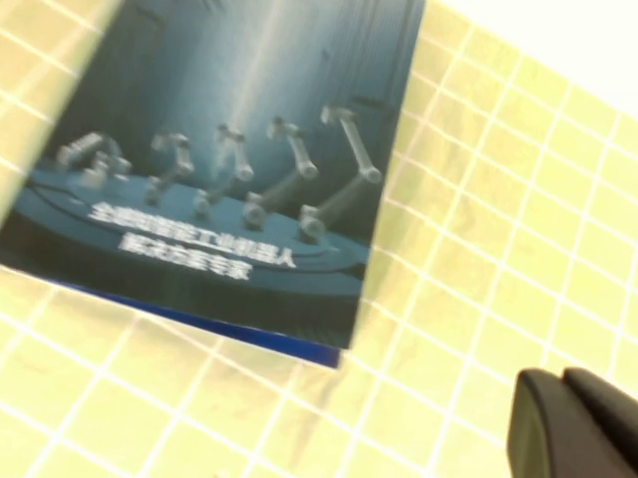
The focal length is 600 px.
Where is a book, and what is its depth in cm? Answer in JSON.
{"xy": [202, 189], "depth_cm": 39.1}
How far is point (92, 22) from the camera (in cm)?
43.2
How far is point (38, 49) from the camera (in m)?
0.413
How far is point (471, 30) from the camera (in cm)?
54.0
